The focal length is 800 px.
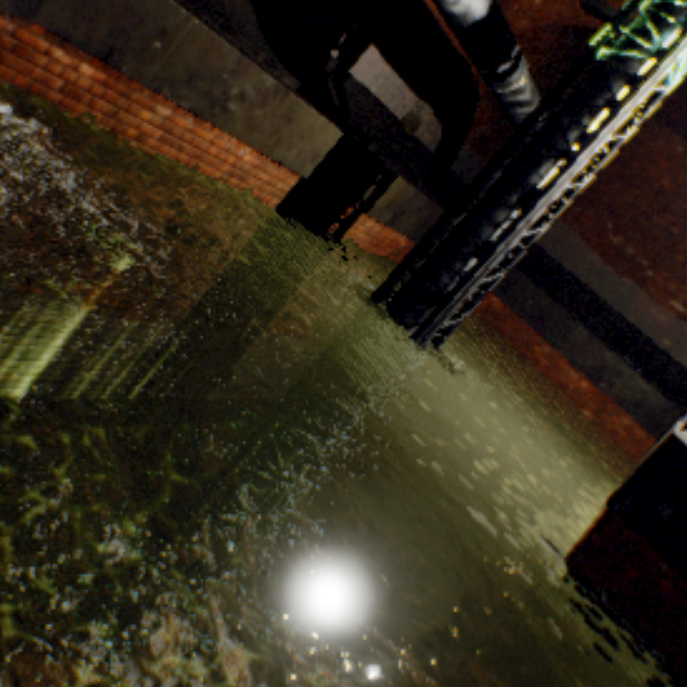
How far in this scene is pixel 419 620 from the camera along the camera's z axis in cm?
1217

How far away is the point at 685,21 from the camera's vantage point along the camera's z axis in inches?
311

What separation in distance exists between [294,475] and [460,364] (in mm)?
8104

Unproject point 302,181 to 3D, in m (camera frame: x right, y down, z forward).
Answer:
(-0.49, -1.94, 9.28)

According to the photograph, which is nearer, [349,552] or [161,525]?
[161,525]

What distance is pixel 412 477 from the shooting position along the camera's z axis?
54.2ft

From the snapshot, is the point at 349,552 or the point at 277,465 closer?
the point at 277,465

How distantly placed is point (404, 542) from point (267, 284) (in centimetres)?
662

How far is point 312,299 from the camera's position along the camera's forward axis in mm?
11912

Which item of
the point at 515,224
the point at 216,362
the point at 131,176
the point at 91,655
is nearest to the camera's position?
the point at 131,176

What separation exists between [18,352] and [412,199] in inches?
238

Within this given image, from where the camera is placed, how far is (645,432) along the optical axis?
15.2m

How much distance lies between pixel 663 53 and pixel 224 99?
4.41m

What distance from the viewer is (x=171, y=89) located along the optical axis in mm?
6588

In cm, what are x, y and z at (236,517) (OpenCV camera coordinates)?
(-123, 195, 952)

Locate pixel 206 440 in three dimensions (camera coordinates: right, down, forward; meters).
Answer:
(-1.95, 1.31, 11.63)

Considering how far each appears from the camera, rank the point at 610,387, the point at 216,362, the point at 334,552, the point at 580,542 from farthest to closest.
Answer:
the point at 610,387, the point at 334,552, the point at 216,362, the point at 580,542

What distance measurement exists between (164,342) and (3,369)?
218 centimetres

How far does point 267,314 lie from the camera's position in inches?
441

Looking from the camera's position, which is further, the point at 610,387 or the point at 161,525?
the point at 610,387

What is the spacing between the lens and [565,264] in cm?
1808

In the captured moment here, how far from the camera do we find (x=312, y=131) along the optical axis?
8.53m

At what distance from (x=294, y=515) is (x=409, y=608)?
219 centimetres
